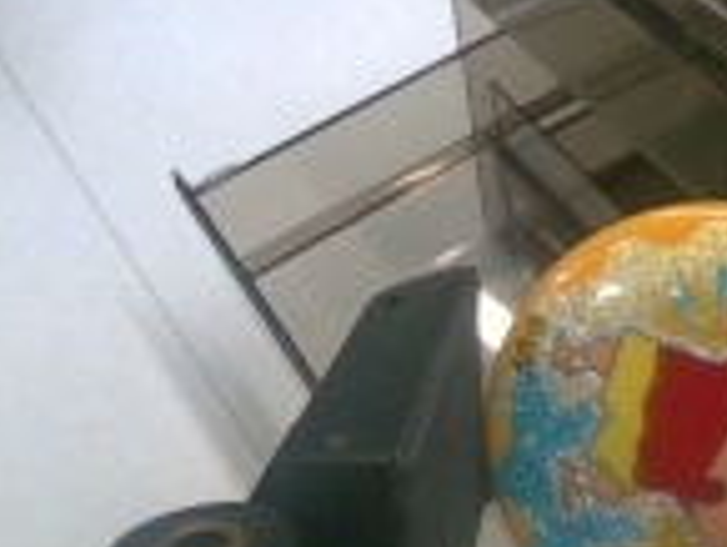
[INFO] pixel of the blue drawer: no blue drawer visible
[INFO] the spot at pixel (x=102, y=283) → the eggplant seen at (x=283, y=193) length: no eggplant in this image
